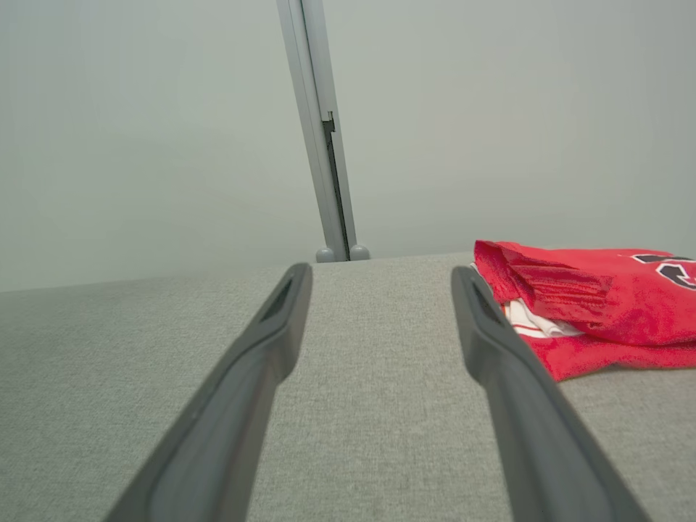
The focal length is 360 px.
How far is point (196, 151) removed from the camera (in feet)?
2.182

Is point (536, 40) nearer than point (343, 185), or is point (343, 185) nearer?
point (536, 40)

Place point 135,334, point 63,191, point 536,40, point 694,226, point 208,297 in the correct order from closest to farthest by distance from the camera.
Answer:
point 135,334 < point 208,297 < point 536,40 < point 694,226 < point 63,191

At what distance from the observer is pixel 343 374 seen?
10.10 inches

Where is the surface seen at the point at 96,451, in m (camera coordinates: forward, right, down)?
(0.234, -0.159, 0.120)

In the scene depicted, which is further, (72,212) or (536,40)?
(72,212)

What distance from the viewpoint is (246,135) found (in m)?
0.639

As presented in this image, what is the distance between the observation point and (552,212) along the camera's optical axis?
620mm

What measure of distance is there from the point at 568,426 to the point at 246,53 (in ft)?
2.164

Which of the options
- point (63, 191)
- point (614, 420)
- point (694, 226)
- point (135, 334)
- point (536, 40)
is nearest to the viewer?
point (614, 420)

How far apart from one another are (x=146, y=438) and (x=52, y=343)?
0.195 m

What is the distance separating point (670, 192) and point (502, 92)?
36.7 centimetres

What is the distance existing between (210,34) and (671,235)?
89.4cm

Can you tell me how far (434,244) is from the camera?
68.9 cm

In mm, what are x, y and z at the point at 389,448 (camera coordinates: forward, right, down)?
(203, 24, 108)

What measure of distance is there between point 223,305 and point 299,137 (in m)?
0.369

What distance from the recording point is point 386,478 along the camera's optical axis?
7.42 inches

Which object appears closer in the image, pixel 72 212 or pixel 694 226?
pixel 694 226

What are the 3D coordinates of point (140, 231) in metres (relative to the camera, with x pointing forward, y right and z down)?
(0.767, -0.425, -0.061)

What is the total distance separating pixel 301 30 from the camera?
55.0 centimetres

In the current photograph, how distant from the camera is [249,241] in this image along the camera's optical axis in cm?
74.1

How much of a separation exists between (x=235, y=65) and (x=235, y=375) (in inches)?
25.03

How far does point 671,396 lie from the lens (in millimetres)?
197
